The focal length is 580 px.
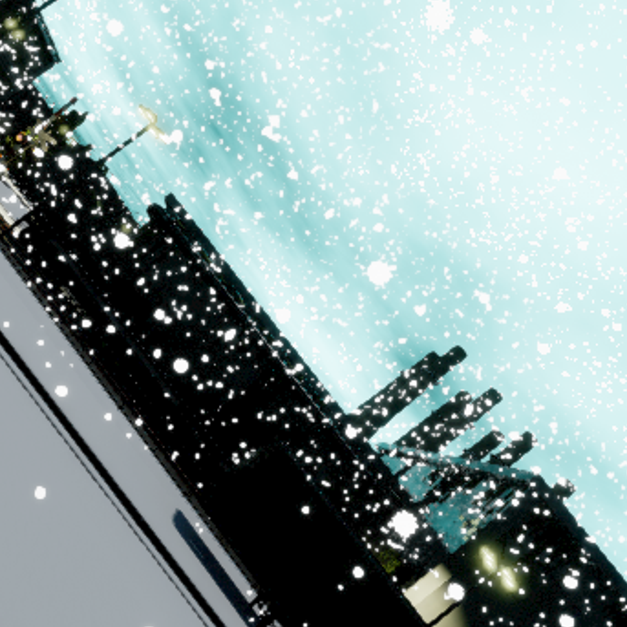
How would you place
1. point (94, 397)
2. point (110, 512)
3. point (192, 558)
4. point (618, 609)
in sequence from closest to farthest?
point (110, 512), point (192, 558), point (94, 397), point (618, 609)

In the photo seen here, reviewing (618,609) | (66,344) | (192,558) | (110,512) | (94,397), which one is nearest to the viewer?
(110,512)

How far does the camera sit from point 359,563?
50.7 ft

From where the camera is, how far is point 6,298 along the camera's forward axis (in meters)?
15.1

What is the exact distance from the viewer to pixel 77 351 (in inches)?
843

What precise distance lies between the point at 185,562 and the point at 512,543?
1135 inches

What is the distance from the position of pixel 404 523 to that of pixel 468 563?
37.3 m

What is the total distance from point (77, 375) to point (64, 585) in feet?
36.5

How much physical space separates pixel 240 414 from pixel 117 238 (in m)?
21.2

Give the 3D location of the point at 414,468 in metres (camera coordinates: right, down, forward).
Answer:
(8.71, 14.46, 55.50)

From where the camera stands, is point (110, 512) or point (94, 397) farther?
point (94, 397)

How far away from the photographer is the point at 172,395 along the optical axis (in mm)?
26694

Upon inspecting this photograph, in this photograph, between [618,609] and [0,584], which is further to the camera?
[618,609]

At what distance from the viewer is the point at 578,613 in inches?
1450

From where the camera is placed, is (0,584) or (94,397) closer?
(0,584)

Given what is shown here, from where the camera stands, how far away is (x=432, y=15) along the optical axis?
334 cm

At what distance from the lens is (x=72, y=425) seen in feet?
39.6

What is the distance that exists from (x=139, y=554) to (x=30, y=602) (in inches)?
216

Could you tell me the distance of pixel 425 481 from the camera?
50694 mm

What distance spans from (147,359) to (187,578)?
15875mm

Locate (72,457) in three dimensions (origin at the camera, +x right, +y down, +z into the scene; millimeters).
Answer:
(-5048, 3018, 11331)

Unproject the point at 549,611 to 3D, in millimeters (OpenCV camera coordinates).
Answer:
(13503, 17749, 36591)

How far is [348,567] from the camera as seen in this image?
1537 cm
